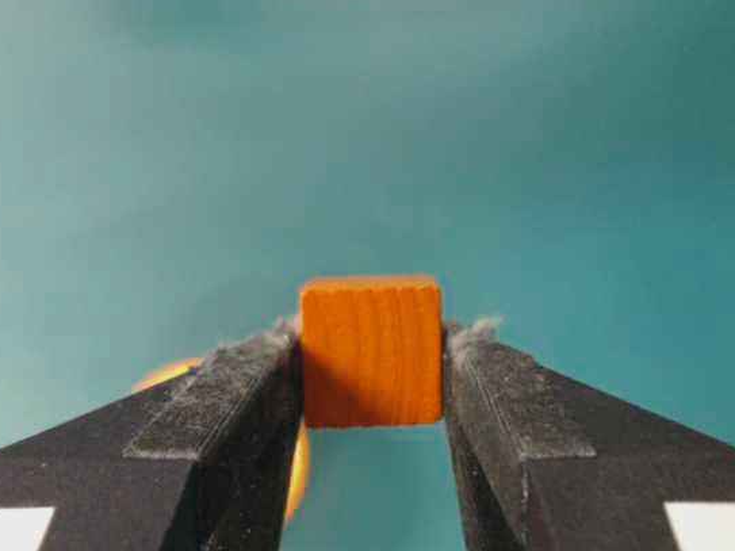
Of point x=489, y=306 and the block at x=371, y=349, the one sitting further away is point x=489, y=306.
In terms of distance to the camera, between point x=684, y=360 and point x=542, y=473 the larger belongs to point x=684, y=360.
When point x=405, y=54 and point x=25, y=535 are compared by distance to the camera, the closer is point x=25, y=535.
